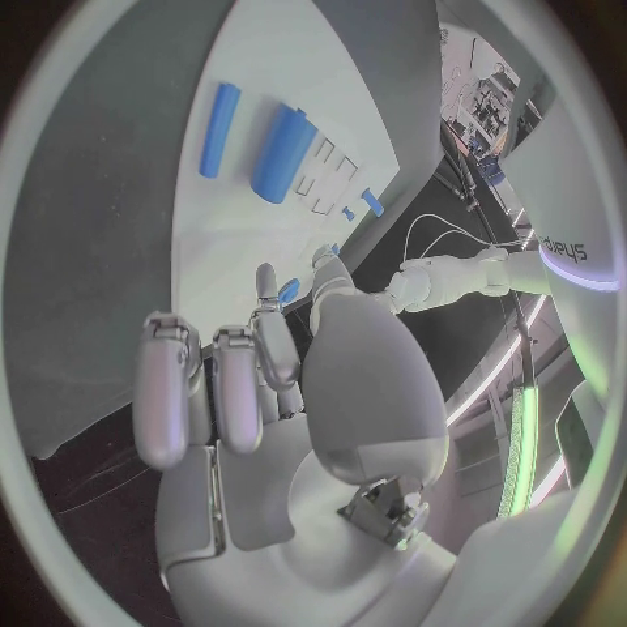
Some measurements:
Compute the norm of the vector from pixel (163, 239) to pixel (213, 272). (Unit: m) 0.077 m.
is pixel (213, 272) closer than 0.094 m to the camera No.
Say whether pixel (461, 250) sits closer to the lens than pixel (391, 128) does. No.
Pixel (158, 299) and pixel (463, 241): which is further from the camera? Pixel (463, 241).
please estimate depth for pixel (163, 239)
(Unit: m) 0.116 m.
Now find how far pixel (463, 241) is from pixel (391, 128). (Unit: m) 0.666 m.
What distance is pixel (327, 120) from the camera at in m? 0.132 m.
